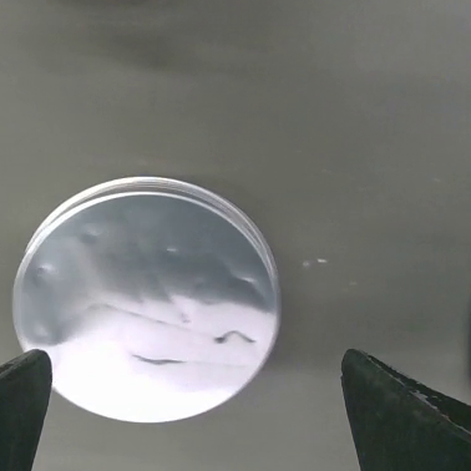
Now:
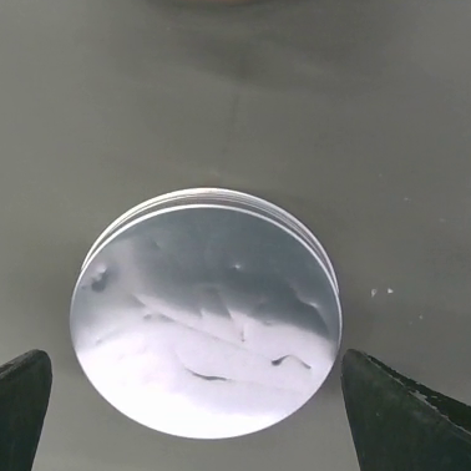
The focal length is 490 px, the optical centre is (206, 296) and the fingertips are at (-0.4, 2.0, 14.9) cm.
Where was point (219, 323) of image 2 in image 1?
[161, 307]
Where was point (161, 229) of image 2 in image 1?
[95, 220]
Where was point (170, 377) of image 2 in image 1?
[120, 364]
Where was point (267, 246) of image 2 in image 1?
[198, 227]
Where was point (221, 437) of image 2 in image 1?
[178, 419]
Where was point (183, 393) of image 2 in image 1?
[135, 378]
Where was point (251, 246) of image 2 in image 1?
[182, 229]
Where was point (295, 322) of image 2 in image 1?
[234, 298]
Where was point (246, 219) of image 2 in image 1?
[175, 204]
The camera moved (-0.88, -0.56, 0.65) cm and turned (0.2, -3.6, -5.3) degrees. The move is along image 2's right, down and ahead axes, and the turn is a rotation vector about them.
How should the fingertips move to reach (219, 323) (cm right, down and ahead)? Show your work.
Match in image 1: (161, 307)
Lens distortion: small
Corrected for the turn = (161, 307) rotated by (-0.2, 3.6, 5.3) degrees = (191, 306)
Disparity in x = 191 - 219 = -28 px
Pixels from centre = 191 - 206 = -15 px
Depth = (focal length * move right - pixels from centre * move ahead) / disparity = (490 * (-0.88) - (-15) * 0.65) / (-28) = (-431.2 - (-9.75)) / (-28) = -421.45 / (-28) = 15.1 cm
Right of the camera = (x - centre x) * depth / focal length = (219 - 206) * 15.1 / 490 = 0.4 cm
Down from the camera = (y - centre y) * depth / focal length = (323 - 296) * 15.1 / 490 = 0.8 cm
Offset = (right, down, depth) - fingertips = (0.4, 0.8, 15.1) - (-0.4, 2.0, 14.9) = (0.8, -1.2, 0.2) cm
Between the fingers? maybe
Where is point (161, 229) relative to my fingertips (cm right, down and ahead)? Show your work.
Match in image 1: (95, 220)
Lens distortion: small
Corrected for the turn = (95, 220) rotated by (-0.2, 3.6, 5.3) degrees = (134, 214)
Disparity in x = 134 - 161 = -27 px
Pixels from centre = 134 - 206 = -72 px
Depth = (focal length * move right - pixels from centre * move ahead) / disparity = (490 * (-0.88) - (-72) * 0.65) / (-27) = (-431.2 - (-46.8)) / (-27) = -384.4 / (-27) = 14.2 cm
Right of the camera = (x - centre x) * depth / focal length = (161 - 206) * 14.2 / 490 = -1.3 cm
Down from the camera = (y - centre y) * depth / focal length = (229 - 296) * 14.2 / 490 = -1.9 cm
Offset = (right, down, depth) - fingertips = (-1.3, -1.9, 14.2) - (-0.4, 2.0, 14.9) = (-0.9, -3.9, -0.7) cm
Between the fingers? no
